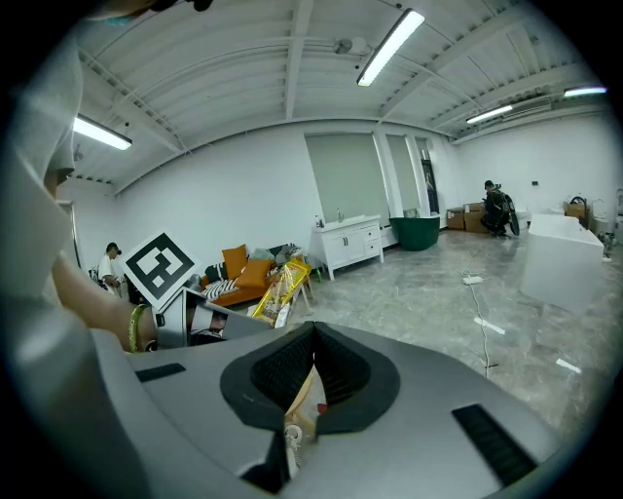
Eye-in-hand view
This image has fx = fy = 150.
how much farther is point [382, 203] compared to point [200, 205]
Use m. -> 0.82
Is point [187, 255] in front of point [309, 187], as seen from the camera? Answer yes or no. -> Yes.
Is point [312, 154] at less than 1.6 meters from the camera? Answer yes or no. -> No.
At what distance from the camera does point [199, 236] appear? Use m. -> 2.09
